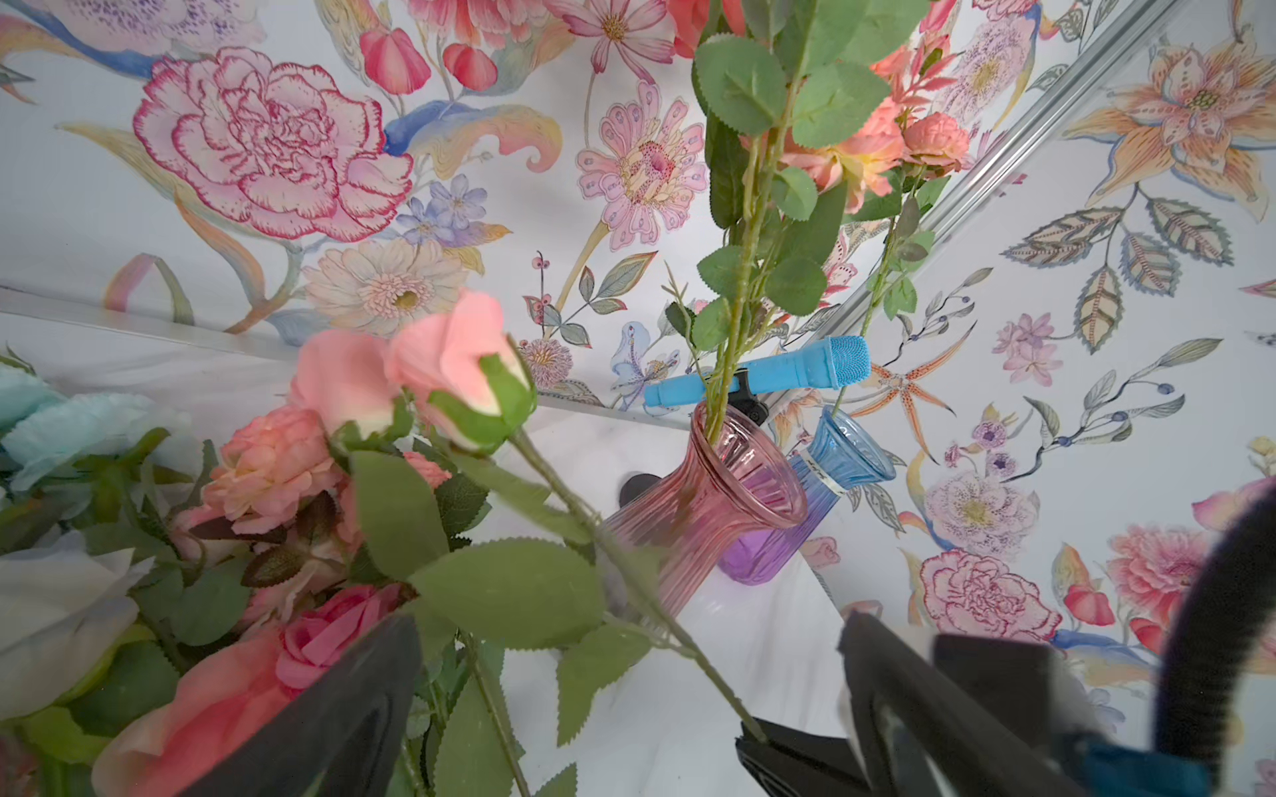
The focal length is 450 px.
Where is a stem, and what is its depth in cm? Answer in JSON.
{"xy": [520, 441], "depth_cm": 16.8}
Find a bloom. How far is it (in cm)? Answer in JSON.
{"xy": [254, 128], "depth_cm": 31.4}
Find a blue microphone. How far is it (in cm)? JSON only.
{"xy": [831, 363], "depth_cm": 41.5}
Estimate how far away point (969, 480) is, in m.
0.64
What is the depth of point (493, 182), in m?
0.40
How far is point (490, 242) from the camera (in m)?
0.44
